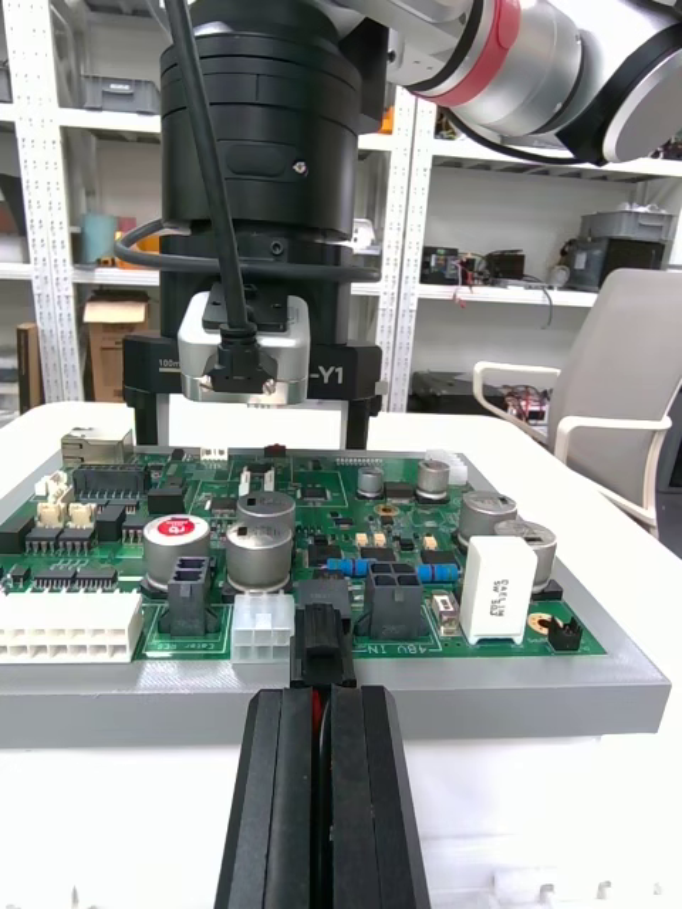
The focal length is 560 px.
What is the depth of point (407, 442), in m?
0.750
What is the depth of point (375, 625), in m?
0.150
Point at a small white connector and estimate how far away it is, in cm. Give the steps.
Location: (263, 628)
Edge pixels: (262, 594), (262, 661)
Size in pixels = 661 - 594 = 67 px
Real size ≈ 1.6 cm
Depth = focal length × real size / size in pixels = 560 × 1.6 / 67 = 13.4 cm
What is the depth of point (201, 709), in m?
0.130
